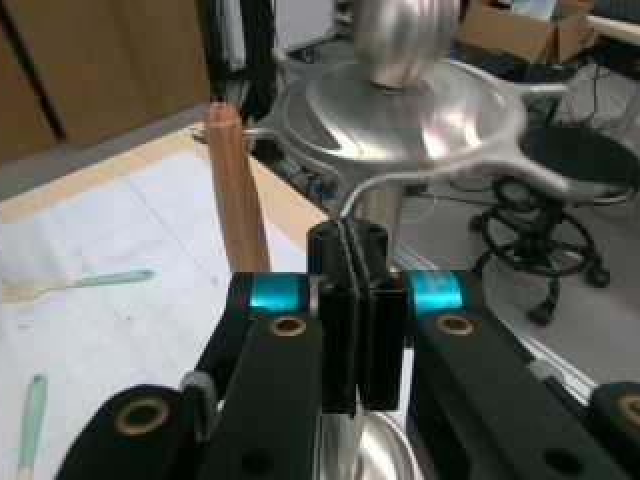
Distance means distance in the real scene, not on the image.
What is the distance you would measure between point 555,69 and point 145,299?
1.756m

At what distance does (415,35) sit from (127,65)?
6.775 ft

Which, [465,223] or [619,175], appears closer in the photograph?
[619,175]

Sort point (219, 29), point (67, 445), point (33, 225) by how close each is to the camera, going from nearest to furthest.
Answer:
point (67, 445) < point (33, 225) < point (219, 29)

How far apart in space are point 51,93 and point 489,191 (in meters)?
1.808

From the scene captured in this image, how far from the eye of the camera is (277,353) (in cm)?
6.4

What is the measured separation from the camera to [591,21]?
129.6 centimetres

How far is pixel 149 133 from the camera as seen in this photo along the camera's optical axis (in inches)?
79.61

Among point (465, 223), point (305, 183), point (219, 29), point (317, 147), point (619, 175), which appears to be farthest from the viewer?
point (219, 29)

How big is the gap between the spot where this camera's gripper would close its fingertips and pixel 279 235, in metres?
0.545

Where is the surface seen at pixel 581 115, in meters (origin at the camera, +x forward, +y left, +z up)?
(2.068, -1.209, 0.582)

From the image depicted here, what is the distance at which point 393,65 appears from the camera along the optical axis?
13.3cm

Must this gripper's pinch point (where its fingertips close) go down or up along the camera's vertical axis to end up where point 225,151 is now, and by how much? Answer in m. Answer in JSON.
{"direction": "up", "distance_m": 0.035}

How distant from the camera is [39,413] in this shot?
0.457 m

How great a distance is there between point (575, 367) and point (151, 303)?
1.163 m

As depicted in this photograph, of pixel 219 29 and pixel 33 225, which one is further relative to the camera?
pixel 219 29

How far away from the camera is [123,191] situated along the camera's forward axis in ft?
2.385

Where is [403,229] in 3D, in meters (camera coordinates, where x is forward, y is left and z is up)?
(1.585, -0.296, 0.040)

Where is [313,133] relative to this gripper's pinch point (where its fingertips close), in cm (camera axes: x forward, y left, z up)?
(2.8, 0.6, 4.1)

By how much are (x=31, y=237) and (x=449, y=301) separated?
73.7 centimetres

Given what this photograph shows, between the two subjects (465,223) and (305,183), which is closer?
(465,223)

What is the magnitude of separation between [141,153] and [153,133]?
1.322 metres

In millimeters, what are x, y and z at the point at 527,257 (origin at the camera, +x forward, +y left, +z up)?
(1352, -628, -52)

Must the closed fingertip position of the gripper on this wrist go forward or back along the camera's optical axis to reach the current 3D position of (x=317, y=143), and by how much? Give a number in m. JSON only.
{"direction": "forward", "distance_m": 0.025}

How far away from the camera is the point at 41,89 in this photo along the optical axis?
1.823m

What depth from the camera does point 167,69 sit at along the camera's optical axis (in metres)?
1.987

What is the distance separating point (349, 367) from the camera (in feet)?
0.271
